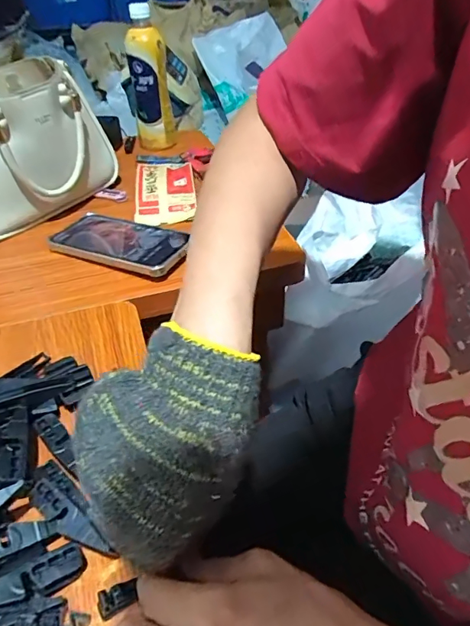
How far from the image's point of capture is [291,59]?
27.6cm

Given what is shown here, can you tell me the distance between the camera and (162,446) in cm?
21.6

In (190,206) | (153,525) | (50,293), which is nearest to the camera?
(153,525)

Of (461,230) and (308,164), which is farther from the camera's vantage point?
(308,164)

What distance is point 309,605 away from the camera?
213mm

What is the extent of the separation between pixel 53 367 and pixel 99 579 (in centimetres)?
16.9

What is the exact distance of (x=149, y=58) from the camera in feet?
2.314

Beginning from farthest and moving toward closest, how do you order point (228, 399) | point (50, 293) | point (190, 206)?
point (190, 206) > point (50, 293) > point (228, 399)

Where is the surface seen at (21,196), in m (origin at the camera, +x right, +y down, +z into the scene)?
(-0.263, -0.144, 0.556)

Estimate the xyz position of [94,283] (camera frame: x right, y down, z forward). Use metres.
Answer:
(-0.152, -0.032, 0.493)

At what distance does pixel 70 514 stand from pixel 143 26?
69.2 cm

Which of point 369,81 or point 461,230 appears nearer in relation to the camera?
point 461,230

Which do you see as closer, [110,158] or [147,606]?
[147,606]

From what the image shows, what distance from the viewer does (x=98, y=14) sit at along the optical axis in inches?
83.44

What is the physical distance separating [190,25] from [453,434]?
6.651 feet

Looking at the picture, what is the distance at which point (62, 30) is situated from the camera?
2.032 meters

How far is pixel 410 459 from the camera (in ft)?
0.755

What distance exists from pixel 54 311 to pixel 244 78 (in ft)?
5.095

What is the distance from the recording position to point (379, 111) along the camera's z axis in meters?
0.238

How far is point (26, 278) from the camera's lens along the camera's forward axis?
508mm

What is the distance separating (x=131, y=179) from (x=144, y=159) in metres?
0.052

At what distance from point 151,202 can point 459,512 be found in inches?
20.13

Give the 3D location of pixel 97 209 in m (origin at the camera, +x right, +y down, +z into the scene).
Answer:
(-0.190, -0.144, 0.628)
